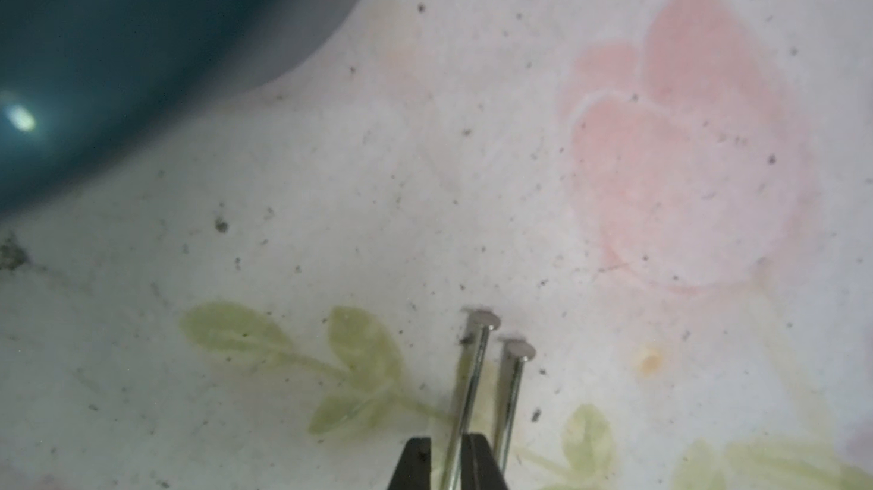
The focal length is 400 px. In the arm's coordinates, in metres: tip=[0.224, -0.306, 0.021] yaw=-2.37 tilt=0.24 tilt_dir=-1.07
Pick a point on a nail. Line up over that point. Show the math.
Nail: pixel (483, 320)
Where the gripper would land: (446, 429)
Error right in the image ≈ 0.007 m
Error up in the image ≈ 0.032 m
Image right, in the arm's axes = (cos(yaw), sin(yaw)) = (cos(-2.37), sin(-2.37)) = (-0.717, -0.697)
Image up, in the arm's axes = (-sin(yaw), cos(yaw)) = (0.697, -0.717)
Move = error right × image right + error up × image up = 0.007 × (-0.717, -0.697) + 0.032 × (0.697, -0.717) = (0.017, -0.028) m
Goal = tip + move = (0.224, -0.306) + (0.017, -0.028) = (0.241, -0.334) m
Distance to move = √(0.017² + (-0.028)²) = 0.033 m
Lined up already (within 0.02 m)? 0.033 ≥ 0.02, so no
